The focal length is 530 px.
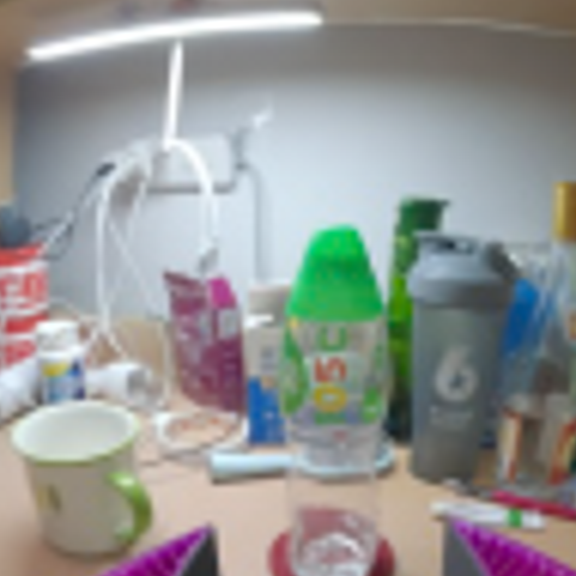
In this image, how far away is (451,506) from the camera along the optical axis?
0.404 m

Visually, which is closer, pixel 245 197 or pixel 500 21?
pixel 500 21

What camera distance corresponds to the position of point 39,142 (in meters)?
0.827

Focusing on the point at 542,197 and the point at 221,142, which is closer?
the point at 542,197

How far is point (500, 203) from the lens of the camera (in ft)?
2.160

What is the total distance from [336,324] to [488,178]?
476mm

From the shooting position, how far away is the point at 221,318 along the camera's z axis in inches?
21.90

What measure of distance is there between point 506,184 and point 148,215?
0.521 metres

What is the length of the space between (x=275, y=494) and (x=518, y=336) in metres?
0.253

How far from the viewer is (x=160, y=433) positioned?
52.1 cm

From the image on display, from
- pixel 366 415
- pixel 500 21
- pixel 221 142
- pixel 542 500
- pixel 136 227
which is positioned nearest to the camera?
pixel 366 415

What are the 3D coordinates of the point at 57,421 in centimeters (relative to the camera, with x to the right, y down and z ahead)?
(-18.8, 10.4, 39.0)

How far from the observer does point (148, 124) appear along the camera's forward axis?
768mm

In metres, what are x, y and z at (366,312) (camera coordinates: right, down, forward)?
(0.042, 0.013, 0.281)

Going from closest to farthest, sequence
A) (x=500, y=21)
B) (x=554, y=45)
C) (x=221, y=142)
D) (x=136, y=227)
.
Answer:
(x=500, y=21) → (x=554, y=45) → (x=221, y=142) → (x=136, y=227)

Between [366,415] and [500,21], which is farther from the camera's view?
[500,21]

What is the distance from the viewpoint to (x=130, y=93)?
0.766m

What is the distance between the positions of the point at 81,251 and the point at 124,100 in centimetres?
25.2

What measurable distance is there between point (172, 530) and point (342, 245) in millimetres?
265

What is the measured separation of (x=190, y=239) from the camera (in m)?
0.785

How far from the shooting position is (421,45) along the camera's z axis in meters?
0.641

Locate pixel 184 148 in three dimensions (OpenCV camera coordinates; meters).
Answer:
(-0.104, -0.140, 0.515)

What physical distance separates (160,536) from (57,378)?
249 mm
